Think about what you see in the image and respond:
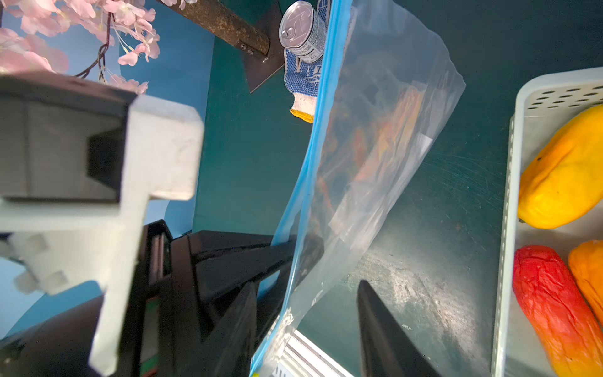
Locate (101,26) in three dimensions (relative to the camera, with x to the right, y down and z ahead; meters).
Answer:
(-0.287, -0.199, 0.301)

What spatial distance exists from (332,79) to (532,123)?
293 mm

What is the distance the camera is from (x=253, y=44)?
45.7cm

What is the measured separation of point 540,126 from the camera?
0.236 meters

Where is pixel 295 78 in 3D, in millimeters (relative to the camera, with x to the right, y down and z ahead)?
(-13, -188, 434)

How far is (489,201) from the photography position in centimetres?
26.6

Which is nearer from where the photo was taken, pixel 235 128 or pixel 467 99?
pixel 467 99

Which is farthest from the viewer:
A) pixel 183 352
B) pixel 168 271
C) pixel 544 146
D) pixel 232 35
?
pixel 232 35

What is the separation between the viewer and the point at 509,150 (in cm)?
25.2

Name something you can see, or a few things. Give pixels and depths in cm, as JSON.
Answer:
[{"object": "metal can", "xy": [303, 32], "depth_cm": 36.1}]

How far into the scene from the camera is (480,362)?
270mm

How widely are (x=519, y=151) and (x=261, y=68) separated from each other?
48.1cm

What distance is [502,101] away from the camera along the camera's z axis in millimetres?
259

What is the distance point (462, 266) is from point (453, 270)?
12 millimetres

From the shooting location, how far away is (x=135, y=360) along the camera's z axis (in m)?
0.077

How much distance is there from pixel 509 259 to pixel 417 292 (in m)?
0.149

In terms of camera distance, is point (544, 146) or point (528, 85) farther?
point (544, 146)

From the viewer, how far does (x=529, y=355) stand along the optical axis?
0.800 feet
